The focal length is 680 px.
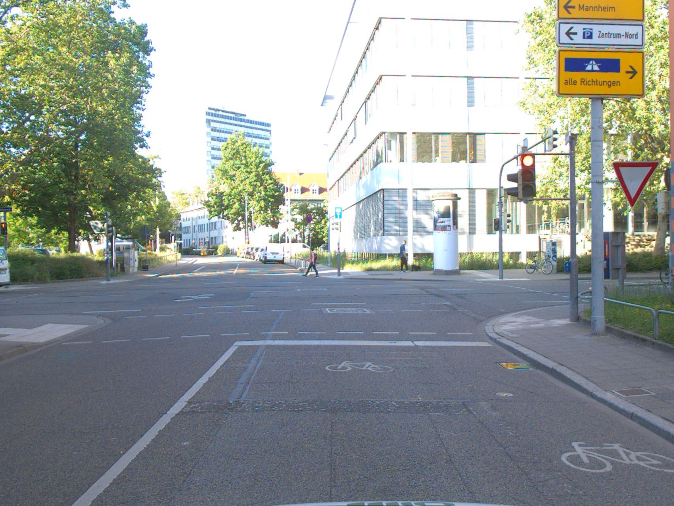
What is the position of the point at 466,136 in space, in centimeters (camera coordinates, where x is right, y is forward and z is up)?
(924, 4799, 786)

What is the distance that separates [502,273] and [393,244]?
46.9ft

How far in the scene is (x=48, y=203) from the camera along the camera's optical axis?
42809 mm

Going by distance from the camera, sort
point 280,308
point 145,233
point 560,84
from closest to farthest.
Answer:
point 560,84
point 280,308
point 145,233

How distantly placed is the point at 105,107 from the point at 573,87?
1080 inches

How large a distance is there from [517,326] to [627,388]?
5824 mm

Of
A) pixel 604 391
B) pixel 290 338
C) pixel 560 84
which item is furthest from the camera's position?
pixel 290 338

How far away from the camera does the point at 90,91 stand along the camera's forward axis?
32.5 meters

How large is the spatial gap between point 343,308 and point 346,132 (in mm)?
54149

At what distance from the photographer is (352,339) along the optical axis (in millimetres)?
11711

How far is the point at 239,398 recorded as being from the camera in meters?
7.14

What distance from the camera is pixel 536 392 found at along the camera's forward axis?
7514 millimetres

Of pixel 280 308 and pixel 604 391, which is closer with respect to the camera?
pixel 604 391

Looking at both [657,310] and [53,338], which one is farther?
[53,338]

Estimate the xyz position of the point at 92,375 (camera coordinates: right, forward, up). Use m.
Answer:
(-3.20, 9.05, -1.53)

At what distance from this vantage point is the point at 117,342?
1229 cm

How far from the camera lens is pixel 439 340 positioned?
1148cm

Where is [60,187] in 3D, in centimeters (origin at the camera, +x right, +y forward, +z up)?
(-2014, 5034, 450)

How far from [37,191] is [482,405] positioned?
1697 inches

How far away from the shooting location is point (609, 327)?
11.4 m

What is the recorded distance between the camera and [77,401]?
295 inches

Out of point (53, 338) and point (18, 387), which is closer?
point (18, 387)

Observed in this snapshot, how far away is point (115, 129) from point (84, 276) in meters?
8.04
